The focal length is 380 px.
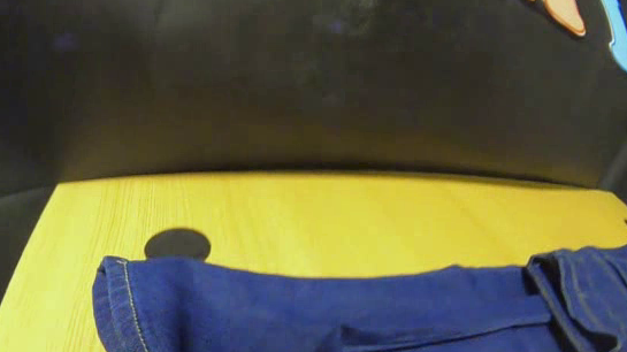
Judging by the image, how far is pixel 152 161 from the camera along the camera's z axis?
14.44 inches

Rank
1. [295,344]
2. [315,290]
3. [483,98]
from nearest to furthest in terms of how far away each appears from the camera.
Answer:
[295,344]
[315,290]
[483,98]

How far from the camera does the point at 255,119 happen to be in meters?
0.373

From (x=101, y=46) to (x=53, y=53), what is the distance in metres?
0.047

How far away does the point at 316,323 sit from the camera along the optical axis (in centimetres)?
21.7

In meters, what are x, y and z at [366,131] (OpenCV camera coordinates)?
(0.062, -0.059, 0.419)

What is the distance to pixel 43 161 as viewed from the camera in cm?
31.8

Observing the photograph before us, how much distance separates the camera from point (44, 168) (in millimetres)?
323

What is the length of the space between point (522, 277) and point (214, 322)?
0.292 metres

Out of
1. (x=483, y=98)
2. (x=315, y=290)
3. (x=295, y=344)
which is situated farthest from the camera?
(x=483, y=98)

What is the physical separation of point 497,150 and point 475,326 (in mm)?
333

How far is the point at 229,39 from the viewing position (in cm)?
31.6

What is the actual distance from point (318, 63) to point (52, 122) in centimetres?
26.9

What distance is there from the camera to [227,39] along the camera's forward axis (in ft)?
1.034

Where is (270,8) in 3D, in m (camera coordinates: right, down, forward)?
(-0.025, -0.178, 0.309)

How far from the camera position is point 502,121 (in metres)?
0.461

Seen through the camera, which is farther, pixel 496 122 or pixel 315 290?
pixel 496 122

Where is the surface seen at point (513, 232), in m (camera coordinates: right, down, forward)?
(0.266, 0.061, 0.430)

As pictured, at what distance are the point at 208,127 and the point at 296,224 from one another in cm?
14.2

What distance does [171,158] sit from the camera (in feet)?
1.217

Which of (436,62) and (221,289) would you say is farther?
(436,62)

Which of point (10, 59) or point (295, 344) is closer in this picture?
point (295, 344)

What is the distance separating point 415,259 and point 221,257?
17.9 cm
